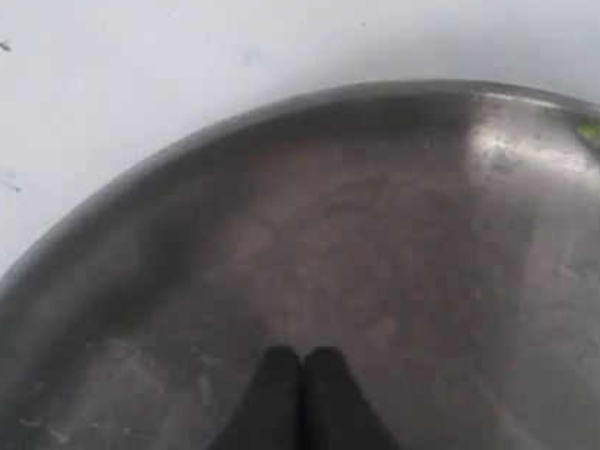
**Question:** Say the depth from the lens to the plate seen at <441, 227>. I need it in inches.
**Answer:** 7.3in

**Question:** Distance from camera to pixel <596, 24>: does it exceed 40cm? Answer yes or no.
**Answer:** No

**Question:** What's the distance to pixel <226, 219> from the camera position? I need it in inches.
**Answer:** 7.0in

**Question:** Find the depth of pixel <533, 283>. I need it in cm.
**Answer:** 18.5cm

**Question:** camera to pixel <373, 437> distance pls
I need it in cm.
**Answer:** 8.8cm

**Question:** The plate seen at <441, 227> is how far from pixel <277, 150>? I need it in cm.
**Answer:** 4.7cm

